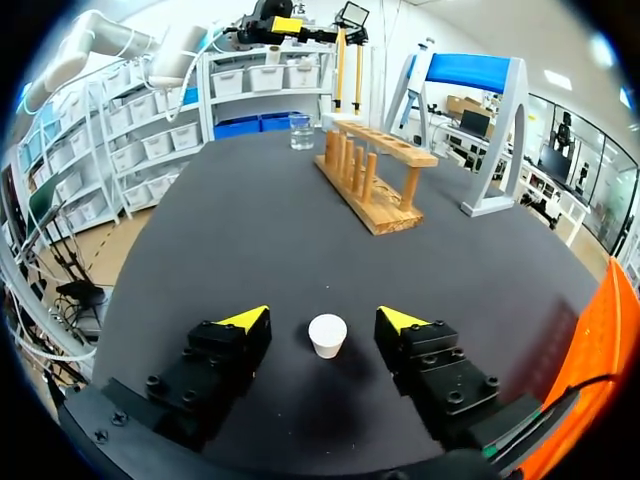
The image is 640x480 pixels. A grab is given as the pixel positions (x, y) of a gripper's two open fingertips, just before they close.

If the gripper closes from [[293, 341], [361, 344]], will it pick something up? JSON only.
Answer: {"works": true}

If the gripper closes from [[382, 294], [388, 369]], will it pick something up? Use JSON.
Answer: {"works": false, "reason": "misses"}

